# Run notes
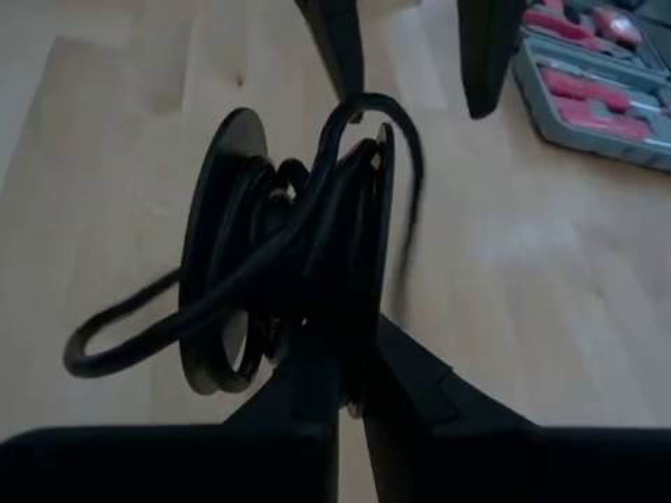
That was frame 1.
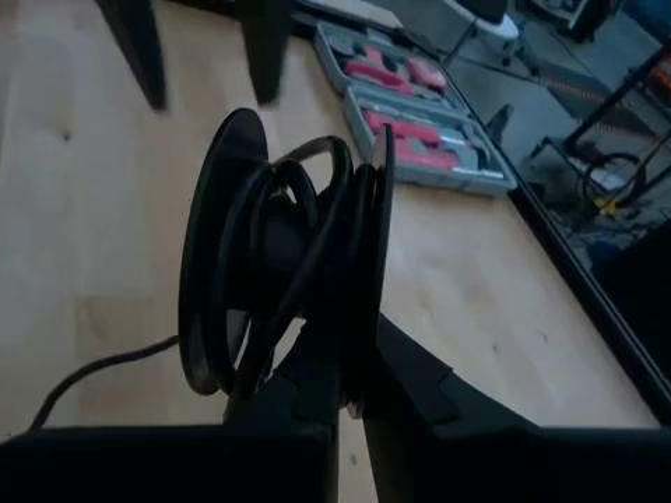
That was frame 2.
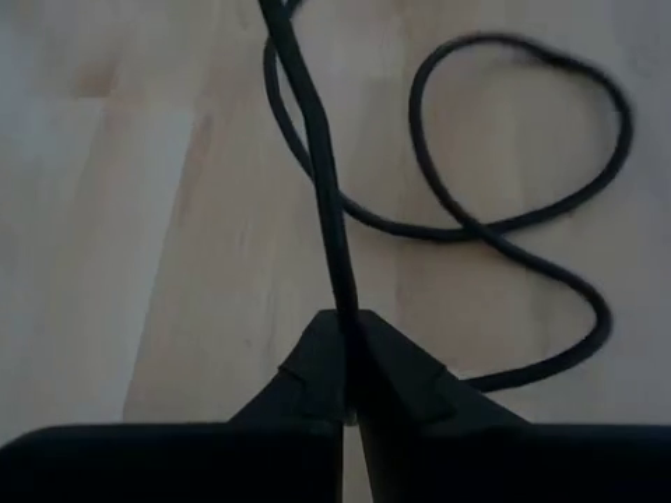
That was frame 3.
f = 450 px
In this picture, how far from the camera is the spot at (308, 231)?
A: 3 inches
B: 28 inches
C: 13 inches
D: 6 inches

D

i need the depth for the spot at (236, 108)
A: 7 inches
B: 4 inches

A

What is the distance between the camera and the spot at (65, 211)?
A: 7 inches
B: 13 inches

A

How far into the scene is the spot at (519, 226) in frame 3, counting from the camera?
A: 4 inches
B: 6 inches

B

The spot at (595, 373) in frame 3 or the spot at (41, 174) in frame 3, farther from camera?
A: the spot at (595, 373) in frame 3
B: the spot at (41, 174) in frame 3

B

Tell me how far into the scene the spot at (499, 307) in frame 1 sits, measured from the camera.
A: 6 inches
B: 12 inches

B

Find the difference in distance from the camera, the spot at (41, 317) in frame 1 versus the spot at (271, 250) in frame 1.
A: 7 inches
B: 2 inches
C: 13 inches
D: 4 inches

D

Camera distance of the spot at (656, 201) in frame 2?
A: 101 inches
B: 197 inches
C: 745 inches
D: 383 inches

A

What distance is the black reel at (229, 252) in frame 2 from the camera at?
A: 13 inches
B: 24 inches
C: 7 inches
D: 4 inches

D

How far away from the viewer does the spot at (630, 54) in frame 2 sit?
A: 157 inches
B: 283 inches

A

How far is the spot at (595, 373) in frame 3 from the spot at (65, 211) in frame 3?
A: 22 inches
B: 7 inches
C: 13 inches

B

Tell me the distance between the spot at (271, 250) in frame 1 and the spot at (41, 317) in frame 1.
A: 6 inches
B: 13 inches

A

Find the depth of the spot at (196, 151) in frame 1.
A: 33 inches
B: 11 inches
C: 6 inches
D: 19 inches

B

